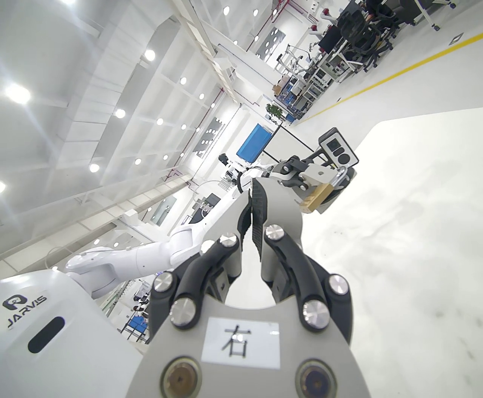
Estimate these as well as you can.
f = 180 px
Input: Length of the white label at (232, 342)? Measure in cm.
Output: About 2.3 centimetres
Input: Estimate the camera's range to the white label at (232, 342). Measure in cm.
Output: About 5.1 centimetres
